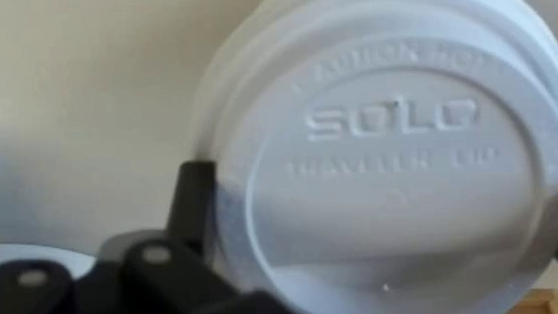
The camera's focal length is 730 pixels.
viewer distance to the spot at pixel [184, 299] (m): 0.106
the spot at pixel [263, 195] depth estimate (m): 0.153
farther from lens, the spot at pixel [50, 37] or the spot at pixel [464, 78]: spot at pixel [50, 37]
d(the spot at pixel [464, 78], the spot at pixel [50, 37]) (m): 0.229
